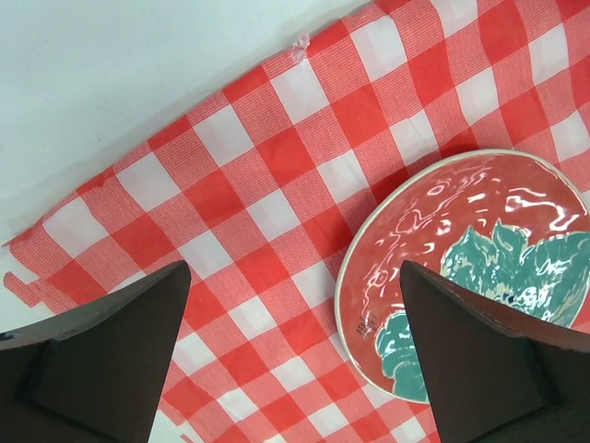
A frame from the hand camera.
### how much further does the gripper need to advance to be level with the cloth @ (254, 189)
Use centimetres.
9.8 cm

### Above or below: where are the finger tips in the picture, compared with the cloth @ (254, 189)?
below

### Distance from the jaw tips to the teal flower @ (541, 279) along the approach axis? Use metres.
0.077 m

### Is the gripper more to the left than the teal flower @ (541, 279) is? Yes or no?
yes

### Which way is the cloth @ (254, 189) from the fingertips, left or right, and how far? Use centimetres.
2.8 cm to the left

